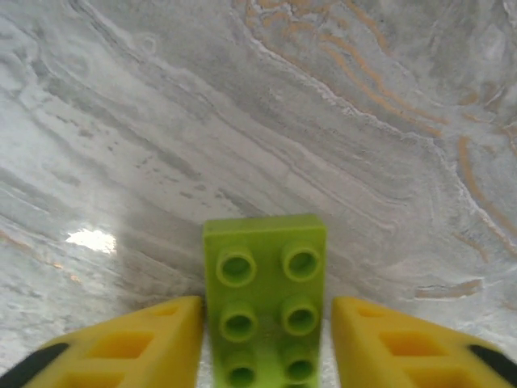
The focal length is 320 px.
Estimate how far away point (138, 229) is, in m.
0.084
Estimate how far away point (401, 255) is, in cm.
9.7
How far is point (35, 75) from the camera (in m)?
0.071
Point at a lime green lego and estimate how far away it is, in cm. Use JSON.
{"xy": [264, 263], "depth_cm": 8.1}
